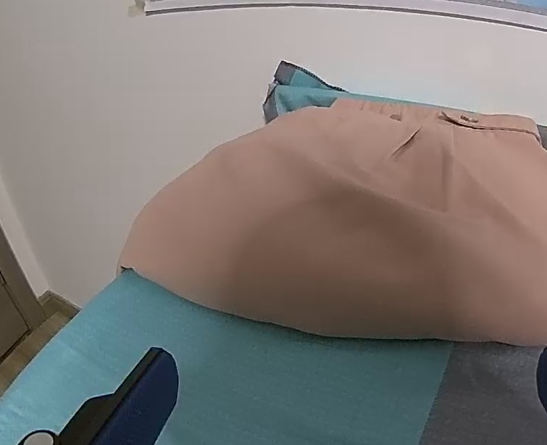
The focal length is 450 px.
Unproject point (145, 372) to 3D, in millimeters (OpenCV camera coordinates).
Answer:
(-31, 34, 98)

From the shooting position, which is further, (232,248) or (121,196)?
(121,196)

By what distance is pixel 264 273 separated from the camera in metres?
0.265

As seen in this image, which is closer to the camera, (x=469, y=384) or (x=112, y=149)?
(x=469, y=384)

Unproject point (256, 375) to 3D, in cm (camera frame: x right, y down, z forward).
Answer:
(-1.1, 8.6, 24.5)

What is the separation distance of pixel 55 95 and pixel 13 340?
868mm

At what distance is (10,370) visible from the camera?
1.136 m

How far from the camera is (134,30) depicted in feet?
1.764

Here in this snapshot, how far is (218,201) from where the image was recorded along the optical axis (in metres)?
0.330

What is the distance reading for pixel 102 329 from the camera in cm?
28.6

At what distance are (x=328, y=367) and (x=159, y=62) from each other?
1.505 ft

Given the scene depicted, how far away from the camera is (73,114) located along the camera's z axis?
27.15 inches

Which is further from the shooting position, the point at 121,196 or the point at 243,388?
the point at 121,196

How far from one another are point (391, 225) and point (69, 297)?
3.752 feet

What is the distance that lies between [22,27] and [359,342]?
0.742m

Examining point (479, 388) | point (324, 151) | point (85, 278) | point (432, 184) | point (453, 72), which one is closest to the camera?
point (479, 388)

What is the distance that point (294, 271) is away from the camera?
10.21 inches

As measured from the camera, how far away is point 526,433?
0.189 metres

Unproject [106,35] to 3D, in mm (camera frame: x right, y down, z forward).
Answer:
(-243, -257, 564)

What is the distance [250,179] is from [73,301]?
40.99 inches

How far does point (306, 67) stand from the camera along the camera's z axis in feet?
1.521

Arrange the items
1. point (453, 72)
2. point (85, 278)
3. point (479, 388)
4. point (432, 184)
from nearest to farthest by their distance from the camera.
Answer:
point (479, 388) < point (432, 184) < point (453, 72) < point (85, 278)

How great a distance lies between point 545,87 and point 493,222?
0.654 feet
